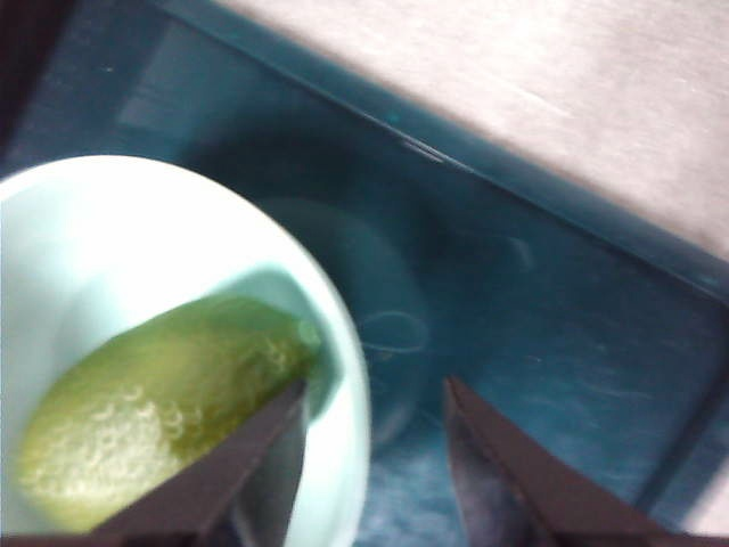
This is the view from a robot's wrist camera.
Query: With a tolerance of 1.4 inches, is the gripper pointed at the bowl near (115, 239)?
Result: No
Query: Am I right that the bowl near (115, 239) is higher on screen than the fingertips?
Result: Yes
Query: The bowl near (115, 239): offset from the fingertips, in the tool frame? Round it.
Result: Left 0.07 metres, up 0.03 metres, forward 0.03 metres
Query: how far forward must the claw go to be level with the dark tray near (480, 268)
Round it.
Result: 0.04 metres
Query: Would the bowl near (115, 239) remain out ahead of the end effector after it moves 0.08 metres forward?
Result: No
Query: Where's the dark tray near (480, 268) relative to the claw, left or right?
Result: Right
